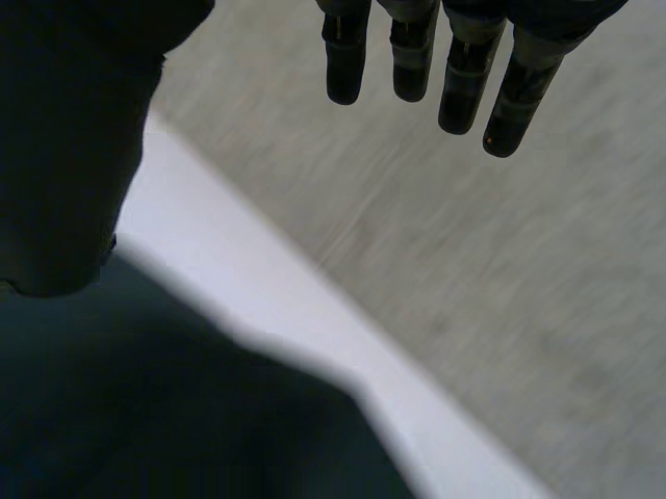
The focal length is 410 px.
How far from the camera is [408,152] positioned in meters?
0.630

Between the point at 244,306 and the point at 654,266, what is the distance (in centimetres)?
49.7

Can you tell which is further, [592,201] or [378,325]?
[378,325]

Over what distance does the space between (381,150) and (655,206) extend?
0.366 m

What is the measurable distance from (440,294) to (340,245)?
0.583ft

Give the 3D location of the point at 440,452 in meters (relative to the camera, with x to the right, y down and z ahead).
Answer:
(0.125, 0.233, 0.459)

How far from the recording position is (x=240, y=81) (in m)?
0.765

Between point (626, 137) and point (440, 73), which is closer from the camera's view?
point (626, 137)

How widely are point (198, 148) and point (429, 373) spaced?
1.952ft

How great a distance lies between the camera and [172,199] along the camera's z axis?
56.7 centimetres

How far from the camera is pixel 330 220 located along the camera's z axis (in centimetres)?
68.7

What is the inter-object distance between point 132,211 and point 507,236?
1.595ft

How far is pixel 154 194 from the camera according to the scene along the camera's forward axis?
54.3 cm

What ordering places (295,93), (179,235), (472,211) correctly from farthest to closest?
(295,93)
(472,211)
(179,235)

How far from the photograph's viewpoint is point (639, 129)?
0.505 m

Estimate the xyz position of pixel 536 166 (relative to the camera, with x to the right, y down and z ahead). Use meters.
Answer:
(0.282, -0.108, 0.555)

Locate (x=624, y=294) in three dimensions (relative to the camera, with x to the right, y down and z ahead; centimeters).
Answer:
(37.2, 6.1, 51.2)

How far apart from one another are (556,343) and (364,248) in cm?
30.0

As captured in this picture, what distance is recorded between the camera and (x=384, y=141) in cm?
64.6

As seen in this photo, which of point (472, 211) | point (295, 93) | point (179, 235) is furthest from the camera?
point (295, 93)

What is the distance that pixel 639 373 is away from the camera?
50.6 cm

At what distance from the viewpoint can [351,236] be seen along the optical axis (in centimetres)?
67.2
